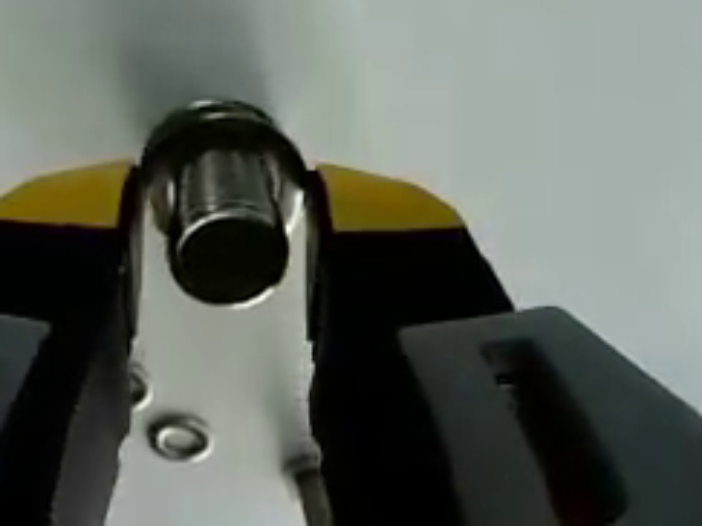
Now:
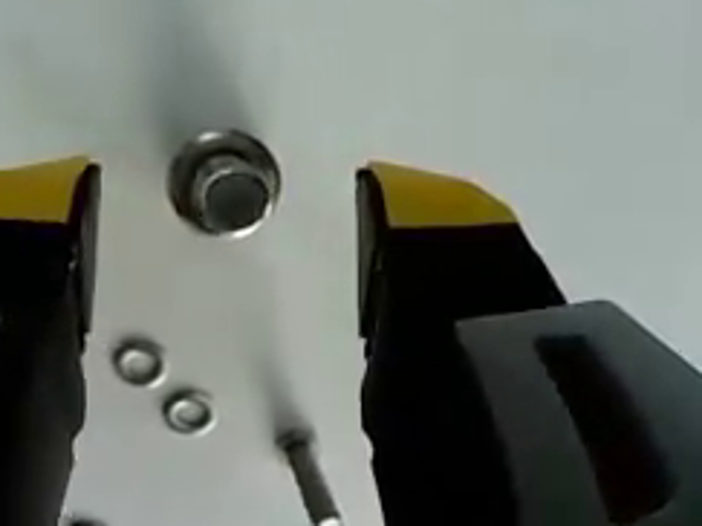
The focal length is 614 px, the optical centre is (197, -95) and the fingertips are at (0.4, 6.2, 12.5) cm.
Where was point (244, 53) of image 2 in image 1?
out of view
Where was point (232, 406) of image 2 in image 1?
[232, 430]
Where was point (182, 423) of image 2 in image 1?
[172, 450]
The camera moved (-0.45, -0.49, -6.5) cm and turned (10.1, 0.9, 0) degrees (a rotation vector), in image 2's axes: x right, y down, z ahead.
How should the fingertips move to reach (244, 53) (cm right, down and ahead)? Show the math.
Match in image 1: out of view, so can't triangulate
Depth ≈ 21.7 cm
Right of the camera = (x - centre x) · depth / focal length = (244 - 197) · 21.7 / 614 = 1.7 cm
Down from the camera = (y - centre y) · depth / focal length = (53 - (-95)) · 21.7 / 614 = 5.2 cm
Offset = (right, down, depth) - fingertips = (1.7, 5.2, 21.7) - (0.4, 6.2, 12.5) = (1.3, -1.0, 9.2) cm
Would the fingertips close on that exact spot? no
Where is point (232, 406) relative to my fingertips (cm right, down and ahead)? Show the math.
Match in image 1: (232, 430)
Lens distortion: too large to triangulate
Depth ≈ 16.9 cm
Right of the camera ≈ 1.3 cm
Down from the camera ≈ 18.3 cm
Offset = (right, down, depth) - fingertips = (1.3, 18.3, 16.9) - (0.4, 6.2, 12.5) = (0.9, 12.1, 4.4) cm
Would the fingertips close on that exact spot? no
